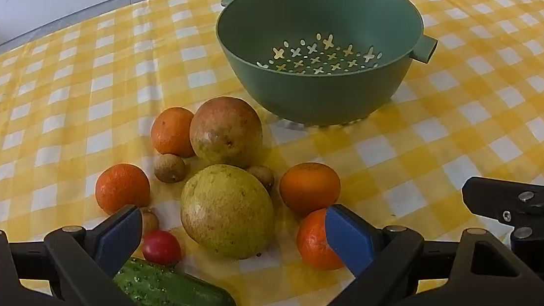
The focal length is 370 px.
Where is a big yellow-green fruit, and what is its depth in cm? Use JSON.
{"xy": [227, 207], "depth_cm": 22.7}
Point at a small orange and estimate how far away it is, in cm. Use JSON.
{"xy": [309, 186], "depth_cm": 25.5}
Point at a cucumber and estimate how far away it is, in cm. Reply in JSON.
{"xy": [158, 289], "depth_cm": 21.6}
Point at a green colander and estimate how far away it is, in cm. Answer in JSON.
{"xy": [320, 48], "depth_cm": 42.3}
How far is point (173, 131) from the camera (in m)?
0.317
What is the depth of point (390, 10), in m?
0.352
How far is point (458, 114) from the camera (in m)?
0.316
